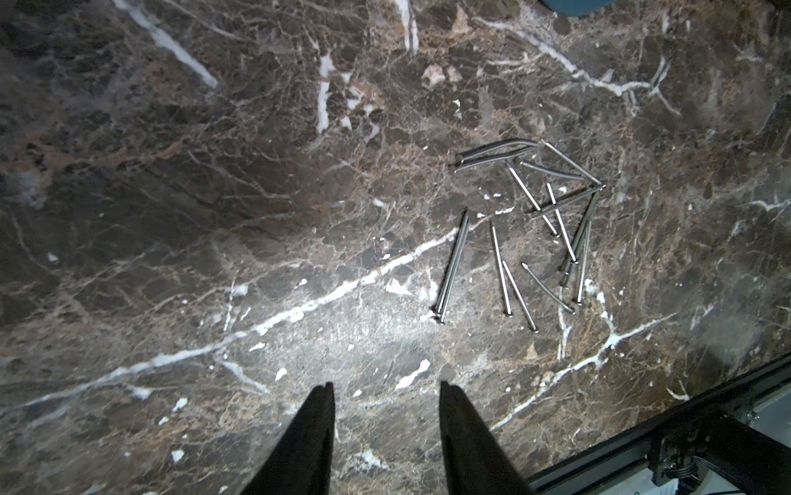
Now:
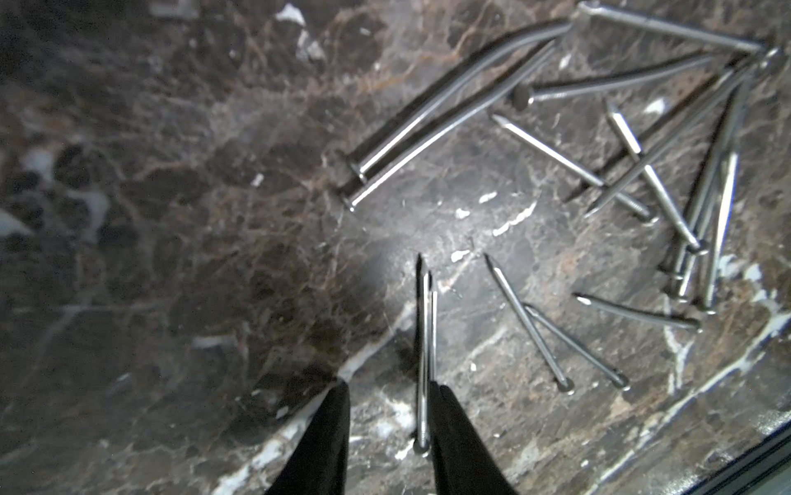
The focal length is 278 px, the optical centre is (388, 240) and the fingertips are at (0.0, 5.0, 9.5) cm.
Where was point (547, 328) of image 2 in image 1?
[507, 275]
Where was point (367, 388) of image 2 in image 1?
[424, 264]
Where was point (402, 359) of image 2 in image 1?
[443, 256]
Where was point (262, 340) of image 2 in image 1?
[396, 213]
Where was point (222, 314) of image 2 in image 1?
[389, 193]
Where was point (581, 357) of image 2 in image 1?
[518, 303]
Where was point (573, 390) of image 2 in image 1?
[512, 315]
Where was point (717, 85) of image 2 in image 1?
[586, 191]
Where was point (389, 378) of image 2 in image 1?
[435, 264]
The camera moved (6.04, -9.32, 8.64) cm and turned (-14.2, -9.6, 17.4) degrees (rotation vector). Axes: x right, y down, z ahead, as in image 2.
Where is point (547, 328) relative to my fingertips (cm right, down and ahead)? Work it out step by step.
Same point in image 1: (507, 275)
Lens distortion: small
Without the rotation = (507, 275) rotated by (14.2, 9.6, -17.4) degrees = (564, 157)
Disparity in y = 157 − 328 = -171 px
Pixels from centre = 157 − 240 = -83 px
Depth = (focal length × move down − pixels from centre × move ahead) / disparity = (278 × (-9.32) − (-83) × 8.64) / (-171) = (-2590.96 − (-717.12)) / (-171) = -1873.84 / (-171) = 11.0 cm
Right of the camera ≈ 6.4 cm
Down from the camera ≈ 3.2 cm
Offset = (right, down, depth) − fingertips = (6.4, 3.2, 11.0) − (0.0, 5.0, 9.5) = (6.4, -1.8, 1.5) cm
Would closing now pinch that exact spot? no
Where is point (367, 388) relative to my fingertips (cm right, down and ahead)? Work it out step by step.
Same point in image 1: (424, 264)
Lens distortion: small
Without the rotation = (424, 264) rotated by (14.2, 9.6, -17.4) degrees = (468, 175)
Disparity in y = 175 − 388 = -213 px
Pixels from centre = 175 − 240 = -65 px
Depth = (focal length × move down − pixels from centre × move ahead) / disparity = (278 × (-9.32) − (-65) × 8.64) / (-213) = (-2590.96 − (-561.6)) / (-213) = -2029.36 / (-213) = 9.5 cm
Right of the camera ≈ -0.7 cm
Down from the camera ≈ 4.7 cm
Offset = (right, down, depth) − fingertips = (-0.7, 4.7, 9.5) − (0.0, 5.0, 9.5) = (-0.7, -0.3, 0.0) cm
Would closing now pinch that exact spot? yes
